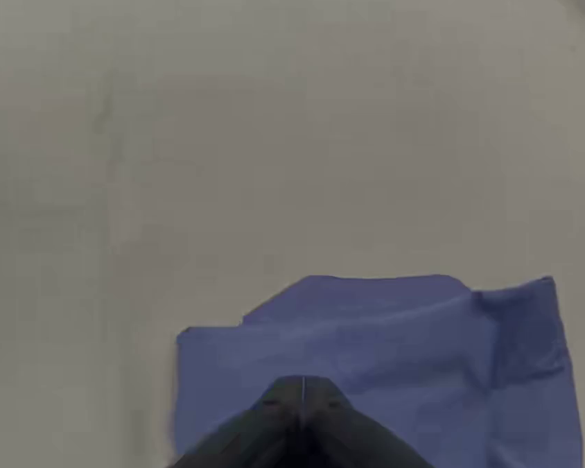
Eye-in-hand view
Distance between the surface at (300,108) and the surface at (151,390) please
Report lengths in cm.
26.3cm
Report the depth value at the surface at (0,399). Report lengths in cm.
19.8cm
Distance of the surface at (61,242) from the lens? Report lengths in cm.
26.0cm
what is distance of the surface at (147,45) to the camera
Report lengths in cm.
38.4cm
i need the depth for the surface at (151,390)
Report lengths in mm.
216mm
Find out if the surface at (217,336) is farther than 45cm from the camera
no
